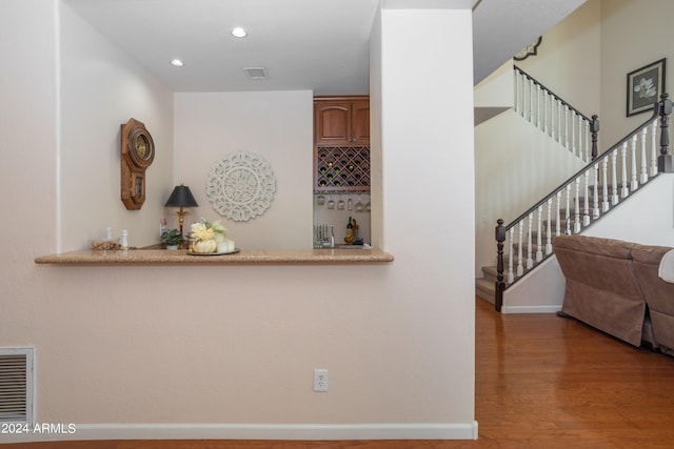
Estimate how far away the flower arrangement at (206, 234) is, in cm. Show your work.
Edges: (189, 236), (226, 236)
Real size: about 21.2 cm
Size in the image = 226 - 189 = 37 px
Focal length: about 380 px
Depth = focal length * real size / size in the image = 380 * 21.2 / 37 = 217.7 cm
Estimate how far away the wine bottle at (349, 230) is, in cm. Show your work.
Edges: (351, 216), (347, 244)
Real size: about 33.2 cm
Size in the image = sqrt((351 - 347)^2 + (244 - 216)^2) = 28 px
Depth = focal length * real size / size in the image = 380 * 33.2 / 28 = 450.6 cm
